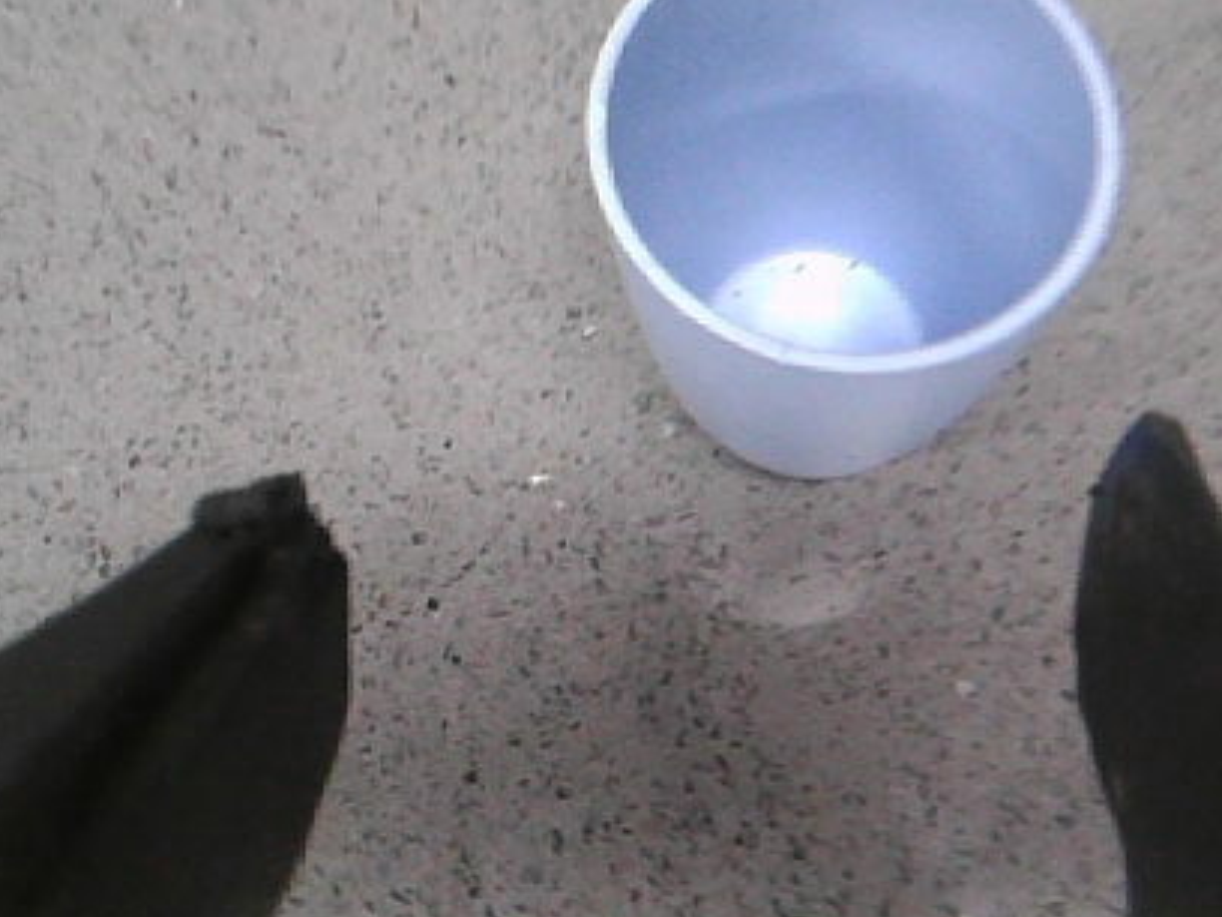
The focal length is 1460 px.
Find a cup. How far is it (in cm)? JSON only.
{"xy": [855, 151], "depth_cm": 28.8}
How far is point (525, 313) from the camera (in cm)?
31.8
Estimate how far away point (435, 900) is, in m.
0.270
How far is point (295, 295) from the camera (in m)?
0.318
